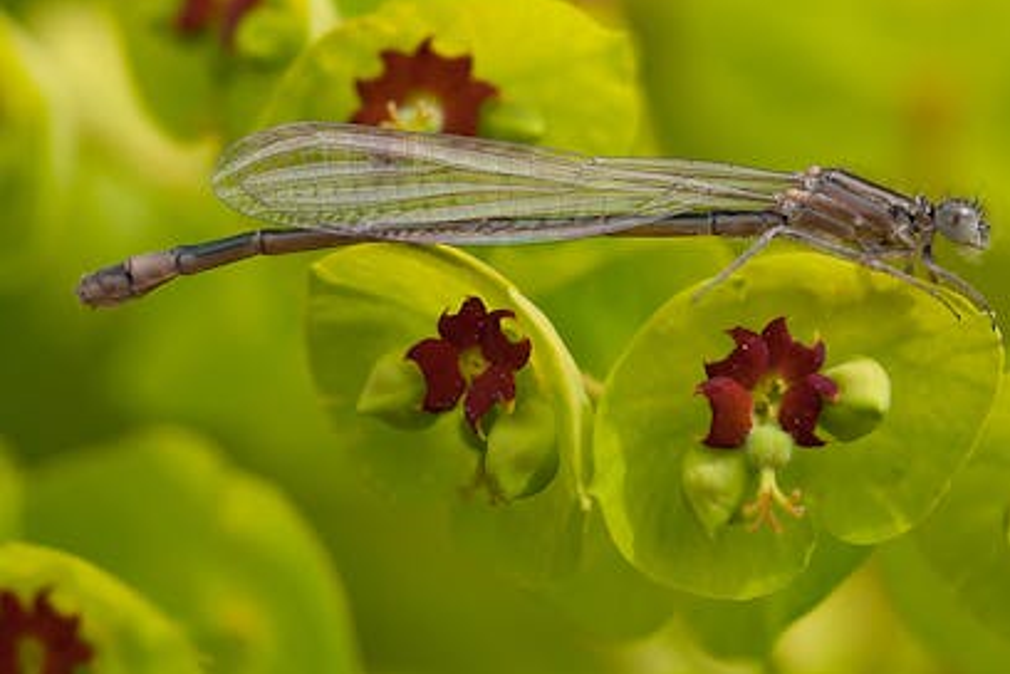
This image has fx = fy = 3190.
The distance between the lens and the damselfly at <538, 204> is 0.116 meters.
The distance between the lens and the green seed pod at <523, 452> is 0.108 meters.
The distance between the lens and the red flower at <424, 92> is 0.118 meters.
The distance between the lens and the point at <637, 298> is 0.122 meters.
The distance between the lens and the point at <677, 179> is 0.118 meters.
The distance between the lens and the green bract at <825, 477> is 0.111 meters.
